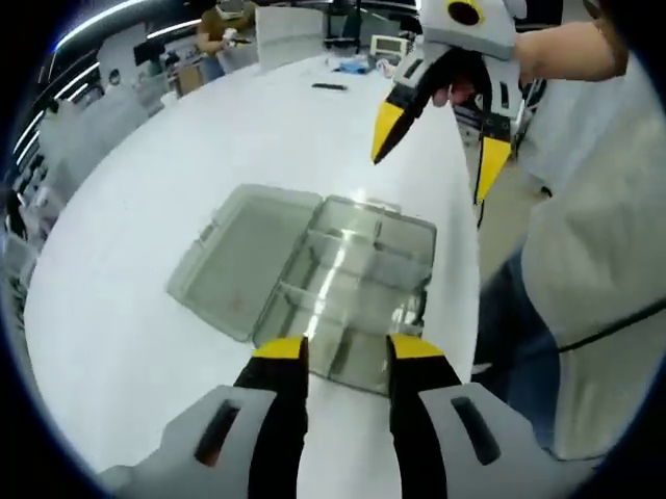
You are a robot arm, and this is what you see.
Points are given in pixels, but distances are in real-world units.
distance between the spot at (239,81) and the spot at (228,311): 102.1 cm
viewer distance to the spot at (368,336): 19.2 cm
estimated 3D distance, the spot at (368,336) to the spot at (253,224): 17.9 cm
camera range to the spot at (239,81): 71.8 cm
